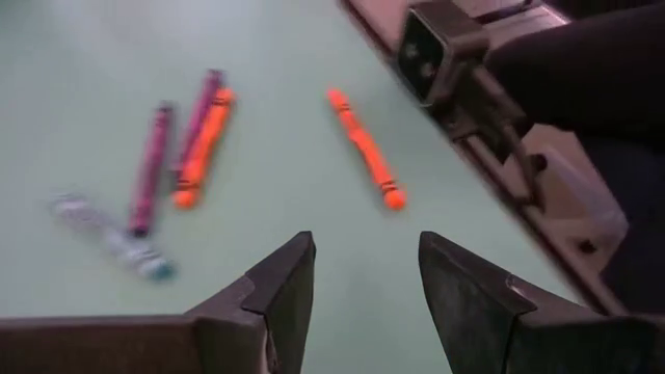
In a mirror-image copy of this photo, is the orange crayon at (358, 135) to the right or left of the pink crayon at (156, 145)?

Left.

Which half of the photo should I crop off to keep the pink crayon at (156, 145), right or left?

Right.

